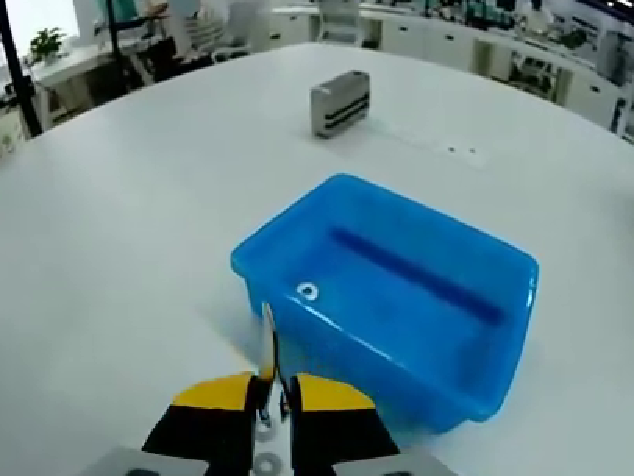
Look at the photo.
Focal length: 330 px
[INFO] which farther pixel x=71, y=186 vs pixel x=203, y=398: Pixel x=71, y=186
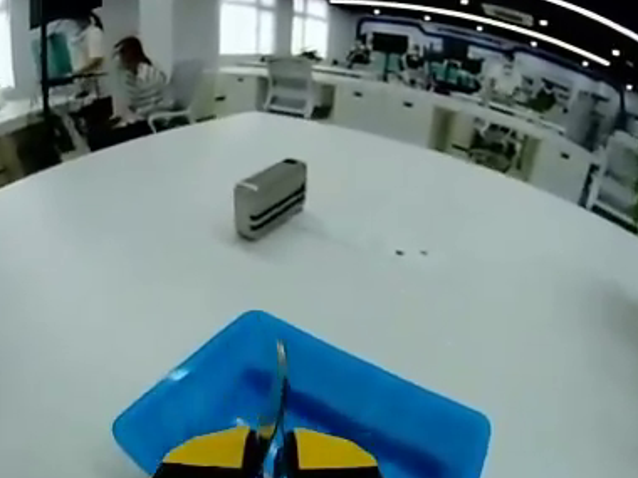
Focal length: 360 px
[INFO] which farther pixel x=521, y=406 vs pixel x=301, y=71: Pixel x=301, y=71
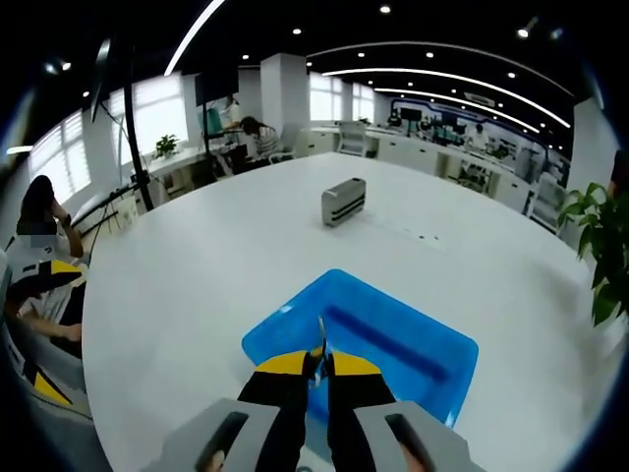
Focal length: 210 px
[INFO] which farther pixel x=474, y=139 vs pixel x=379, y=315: Pixel x=474, y=139
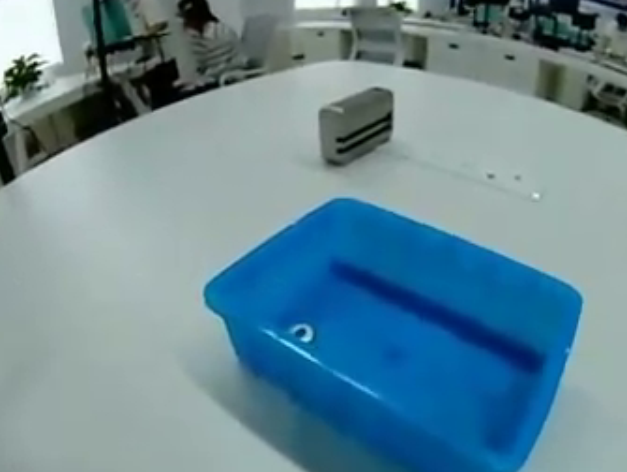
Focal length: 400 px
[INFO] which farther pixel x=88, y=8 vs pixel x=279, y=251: Pixel x=88, y=8
